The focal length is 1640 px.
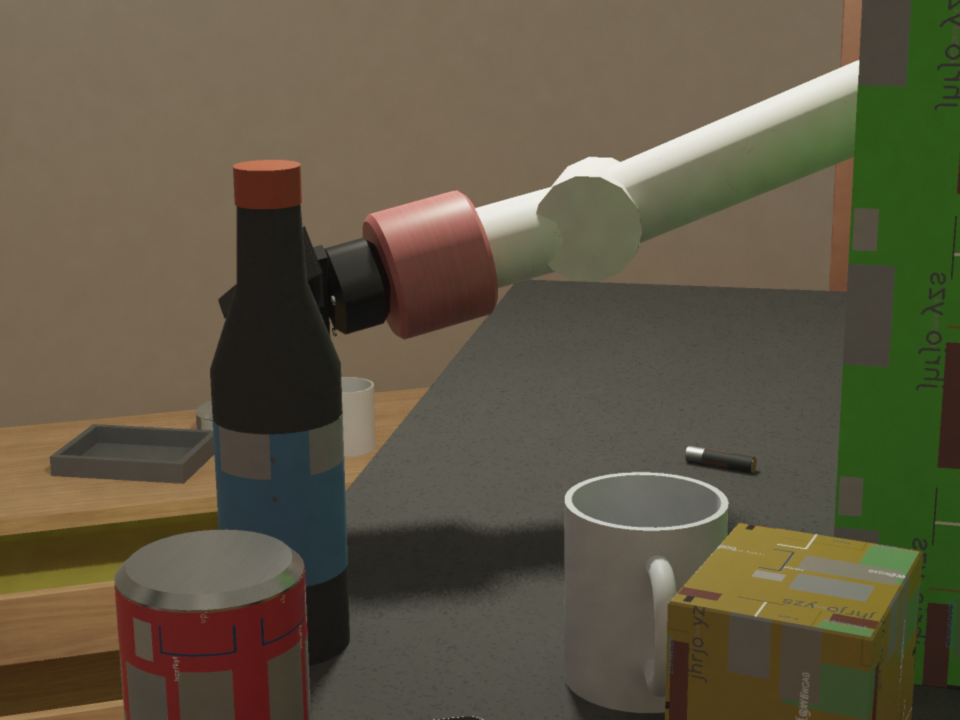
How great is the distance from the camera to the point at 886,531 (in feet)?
2.386

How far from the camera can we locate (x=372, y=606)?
32.73 inches

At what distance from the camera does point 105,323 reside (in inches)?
137.82

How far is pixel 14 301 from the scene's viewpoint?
11.265 ft

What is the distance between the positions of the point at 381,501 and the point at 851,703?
0.504m

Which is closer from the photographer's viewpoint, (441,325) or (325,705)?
(325,705)

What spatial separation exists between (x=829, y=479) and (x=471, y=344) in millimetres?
389

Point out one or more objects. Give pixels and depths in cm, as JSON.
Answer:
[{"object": "mug", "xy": [631, 579], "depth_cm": 70.5}]

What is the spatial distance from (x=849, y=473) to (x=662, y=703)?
0.130m

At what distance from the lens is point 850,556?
55.4 cm

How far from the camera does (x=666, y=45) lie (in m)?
3.704

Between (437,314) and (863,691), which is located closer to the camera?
(863,691)

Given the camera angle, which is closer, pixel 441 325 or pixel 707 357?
pixel 441 325

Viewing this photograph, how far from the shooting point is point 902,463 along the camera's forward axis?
0.717 metres

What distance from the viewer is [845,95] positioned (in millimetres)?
835

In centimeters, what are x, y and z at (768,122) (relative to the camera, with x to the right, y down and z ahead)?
(15.0, -12.4, 85.5)

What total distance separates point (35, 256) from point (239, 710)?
3.003m

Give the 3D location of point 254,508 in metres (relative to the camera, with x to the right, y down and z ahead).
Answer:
(-0.102, 0.067, 0.745)
